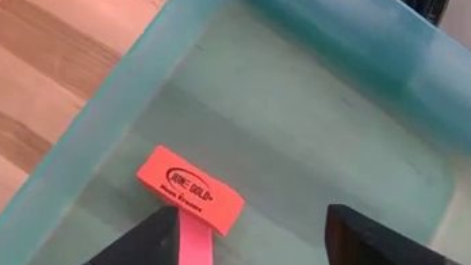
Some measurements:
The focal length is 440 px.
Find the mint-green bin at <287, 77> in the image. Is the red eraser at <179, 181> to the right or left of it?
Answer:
Left.
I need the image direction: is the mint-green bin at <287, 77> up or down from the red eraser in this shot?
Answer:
Up.
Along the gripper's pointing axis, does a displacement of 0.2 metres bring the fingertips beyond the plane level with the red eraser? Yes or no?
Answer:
Yes.
